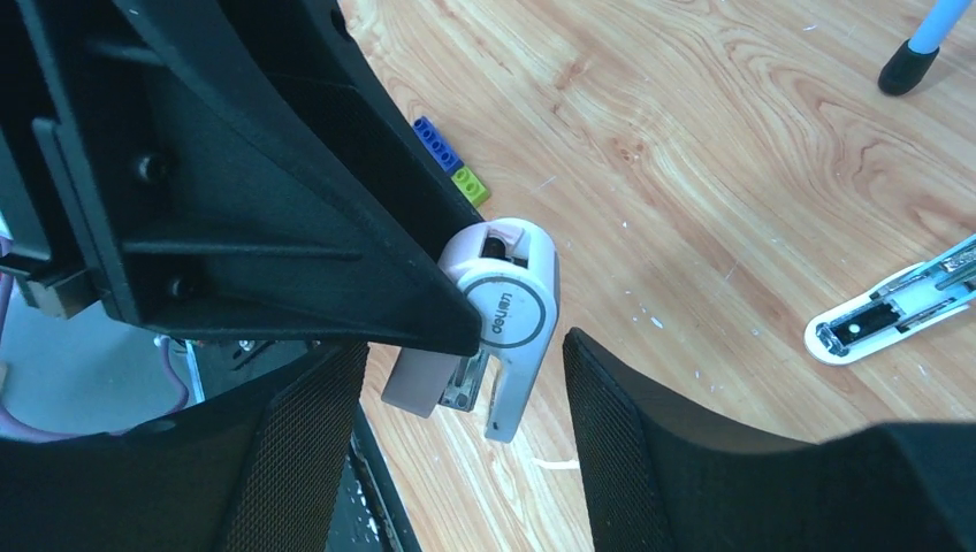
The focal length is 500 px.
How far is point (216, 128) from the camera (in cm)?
10.0
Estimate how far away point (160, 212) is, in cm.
11.0
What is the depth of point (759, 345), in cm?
27.8
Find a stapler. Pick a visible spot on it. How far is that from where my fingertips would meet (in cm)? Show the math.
Where the fingertips would meet: pixel (464, 338), depth ≈ 14.9 cm
Stapler: pixel (927, 293), depth ≈ 23.6 cm
Forward = object depth − fingertip depth = 23.6 − 14.9 = 8.7 cm
Right of the fingertips ≈ 21.9 cm
Down from the fingertips ≈ -1.0 cm
Straight-line distance = √(forward² + right² + down²) = √(8.7² + 21.9² + (-1.0)²) = 23.6 cm
